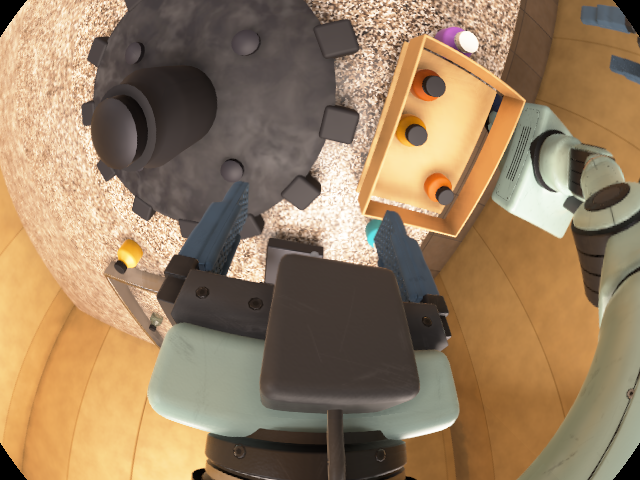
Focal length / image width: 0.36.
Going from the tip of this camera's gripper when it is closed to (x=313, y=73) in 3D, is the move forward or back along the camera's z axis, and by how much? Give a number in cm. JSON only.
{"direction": "forward", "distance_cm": 7.1}

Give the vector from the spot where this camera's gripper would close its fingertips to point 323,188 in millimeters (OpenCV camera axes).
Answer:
(9, -69, 230)

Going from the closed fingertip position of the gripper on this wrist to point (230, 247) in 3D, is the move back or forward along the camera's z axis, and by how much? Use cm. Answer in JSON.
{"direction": "back", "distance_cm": 3.4}

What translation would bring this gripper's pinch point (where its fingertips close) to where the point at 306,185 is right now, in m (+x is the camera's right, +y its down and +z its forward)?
(-0.017, -0.061, 0.172)

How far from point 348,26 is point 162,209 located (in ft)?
1.378

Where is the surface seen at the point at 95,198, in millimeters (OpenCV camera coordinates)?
(-582, -108, 380)

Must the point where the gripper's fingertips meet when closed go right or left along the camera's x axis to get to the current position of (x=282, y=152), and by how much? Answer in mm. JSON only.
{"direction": "left", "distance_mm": 49}

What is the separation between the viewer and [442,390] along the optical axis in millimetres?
53

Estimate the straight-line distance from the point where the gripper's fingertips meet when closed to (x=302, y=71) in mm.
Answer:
200

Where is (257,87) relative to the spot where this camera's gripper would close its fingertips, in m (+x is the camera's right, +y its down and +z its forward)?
(-0.077, -0.174, 0.081)

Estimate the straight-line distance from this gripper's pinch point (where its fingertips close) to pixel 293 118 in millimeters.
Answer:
180

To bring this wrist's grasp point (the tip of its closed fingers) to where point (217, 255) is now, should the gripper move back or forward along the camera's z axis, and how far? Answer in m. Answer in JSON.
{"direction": "back", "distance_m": 0.064}

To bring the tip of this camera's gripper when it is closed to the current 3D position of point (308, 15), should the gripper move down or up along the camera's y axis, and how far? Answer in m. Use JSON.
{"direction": "up", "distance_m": 0.249}

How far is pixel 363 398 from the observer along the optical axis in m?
0.033

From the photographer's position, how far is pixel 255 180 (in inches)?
12.85

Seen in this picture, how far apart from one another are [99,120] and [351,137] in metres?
0.298

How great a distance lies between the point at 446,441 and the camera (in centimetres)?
89.5

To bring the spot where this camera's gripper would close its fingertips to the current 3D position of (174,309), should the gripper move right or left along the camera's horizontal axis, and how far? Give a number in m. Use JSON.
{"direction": "left", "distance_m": 0.041}

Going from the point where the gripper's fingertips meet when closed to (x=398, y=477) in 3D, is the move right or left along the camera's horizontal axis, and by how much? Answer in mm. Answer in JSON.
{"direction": "right", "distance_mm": 23}

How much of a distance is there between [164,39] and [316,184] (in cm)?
33.0
